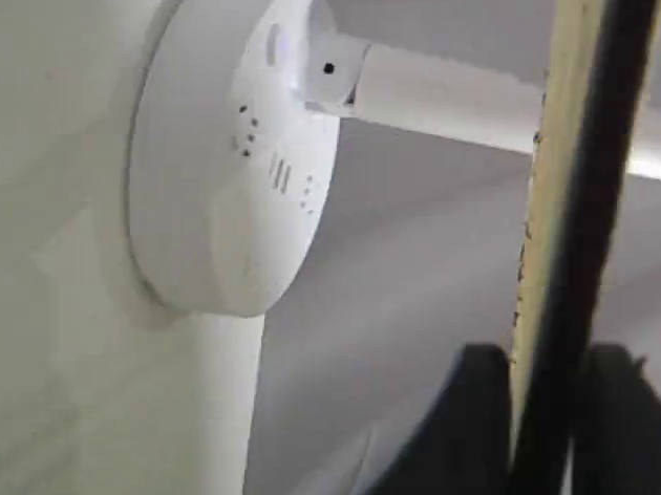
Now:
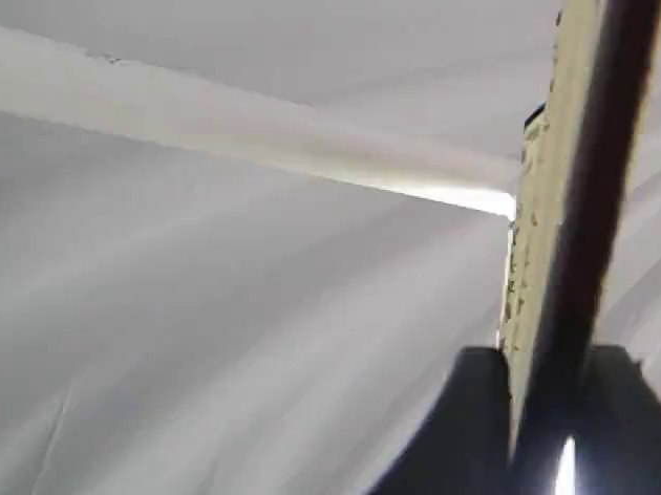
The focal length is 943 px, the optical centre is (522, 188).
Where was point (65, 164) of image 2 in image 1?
[376, 214]
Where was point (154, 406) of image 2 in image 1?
hidden
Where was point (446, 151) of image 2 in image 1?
out of view
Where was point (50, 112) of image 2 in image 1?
[490, 136]
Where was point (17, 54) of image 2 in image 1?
[464, 83]
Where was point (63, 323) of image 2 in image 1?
[371, 362]
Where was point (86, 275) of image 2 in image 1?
[392, 317]
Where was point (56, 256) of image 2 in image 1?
[366, 299]
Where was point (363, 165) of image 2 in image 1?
out of view
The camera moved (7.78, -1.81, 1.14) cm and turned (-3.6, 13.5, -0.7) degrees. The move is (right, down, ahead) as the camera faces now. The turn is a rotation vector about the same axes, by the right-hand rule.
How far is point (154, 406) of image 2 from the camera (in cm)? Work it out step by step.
Same point in image 1: hidden, so can't triangulate
Estimated depth ≈ 128.3 cm
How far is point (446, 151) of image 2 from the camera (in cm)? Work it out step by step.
Same point in image 1: out of view, so can't triangulate
Estimated depth ≈ 39.2 cm
